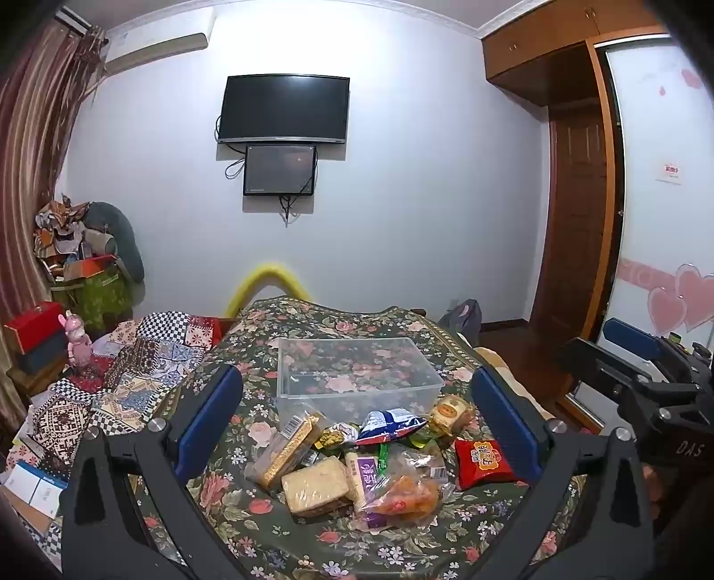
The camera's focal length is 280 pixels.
Work out how far the surface at (208, 151) is from the camera's viewpoint. Measure in cm. Number only. Answer: 128
Range to the surface at (527, 267) in cm? Number only. Answer: 204
How far is the surface at (491, 297) from where the picture was taken in cm? Number only. Answer: 204
Which is closer to the camera if you compare the surface at (160, 148) and the surface at (530, 341)? Answer: surface at (160, 148)
From this vantage point, how far off is the surface at (403, 366) in cm? Number only. Answer: 54
Roughly how far is the surface at (208, 151) from the surface at (160, 148) in the actual scene in cm? Number only. Answer: 34
If you measured straight from the surface at (407, 442) to the surface at (491, 297) with a ruler, what would you get in cm? Number only. Answer: 200
